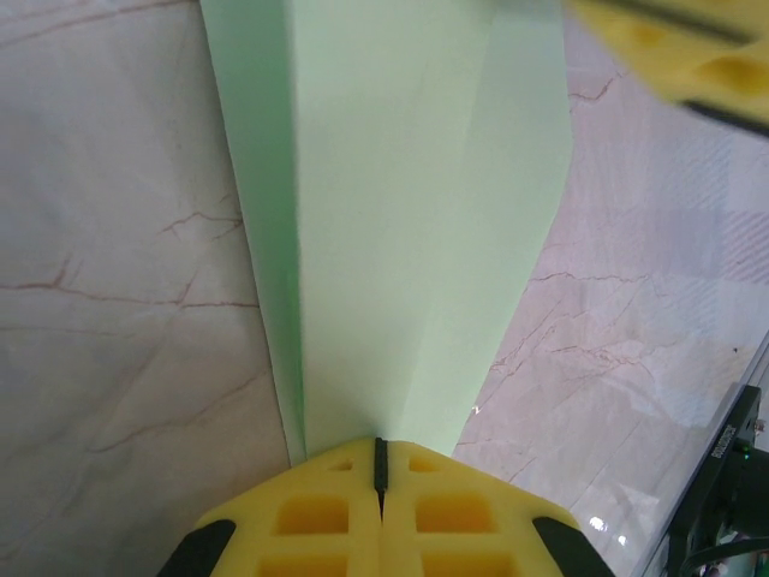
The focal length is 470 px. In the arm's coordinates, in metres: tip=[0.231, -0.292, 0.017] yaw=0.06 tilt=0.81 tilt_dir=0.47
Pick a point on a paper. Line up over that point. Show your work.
Paper: pixel (399, 213)
Going straight down, the gripper lands at: (368, 461)
Error right in the image ≈ 0.006 m
Error up in the image ≈ 0.050 m
Image right, in the arm's axes = (cos(yaw), sin(yaw)) = (cos(0.06), sin(0.06)) = (0.998, 0.060)
Image up, in the arm's axes = (-sin(yaw), cos(yaw)) = (-0.060, 0.998)
Move = error right × image right + error up × image up = 0.006 × (0.998, 0.060) + 0.050 × (-0.060, 0.998) = (0.003, 0.050) m
Goal = tip + move = (0.231, -0.292) + (0.003, 0.050) = (0.234, -0.242) m
Length of the move = √(0.003² + 0.050²) = 0.050 m
Lined up before the move (within 0.02 m)? 0.050 ≥ 0.02, so no
